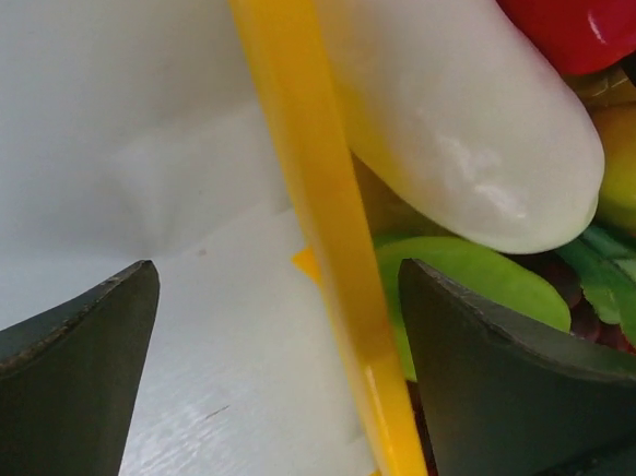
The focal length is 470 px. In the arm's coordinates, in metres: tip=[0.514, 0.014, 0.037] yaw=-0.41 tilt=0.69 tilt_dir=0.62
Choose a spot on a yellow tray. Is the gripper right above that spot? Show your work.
Yellow tray: at (307, 110)
Spot straight below the gripper: (252, 251)
Error right in the picture ≈ -0.008 m, ignoring height (the point only appears right of the landing spot because of the viewpoint)
Error up in the picture ≈ 0.053 m
Picture right, in the arm's axes = (cos(yaw), sin(yaw)) = (cos(-0.41), sin(-0.41)) = (0.917, -0.399)
Picture up, in the arm's axes = (-sin(yaw), cos(yaw)) = (0.399, 0.917)
Move = error right · picture right + error up · picture up = -0.008 · (0.917, -0.399) + 0.053 · (0.399, 0.917) = (0.014, 0.052) m
Goal = tip + move = (0.514, 0.014) + (0.014, 0.052) = (0.528, 0.066) m
Distance to move = √(0.014² + 0.052²) = 0.054 m
Lined up (within 0.02 m)? 0.054 ≥ 0.02, so no
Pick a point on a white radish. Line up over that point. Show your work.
White radish: at (479, 140)
Spot straight below the gripper: (252, 251)
Error right in the picture ≈ 0.044 m
Error up in the picture ≈ 0.044 m
Picture right, in the arm's axes = (cos(yaw), sin(yaw)) = (cos(-0.41), sin(-0.41)) = (0.917, -0.399)
Picture up, in the arm's axes = (-sin(yaw), cos(yaw)) = (0.399, 0.917)
Move = error right · picture right + error up · picture up = 0.044 · (0.917, -0.399) + 0.044 · (0.399, 0.917) = (0.058, 0.023) m
Goal = tip + move = (0.514, 0.014) + (0.058, 0.023) = (0.572, 0.037) m
Distance to move = √(0.058² + 0.023²) = 0.062 m
Lined up already (within 0.02 m)? 0.062 ≥ 0.02, so no
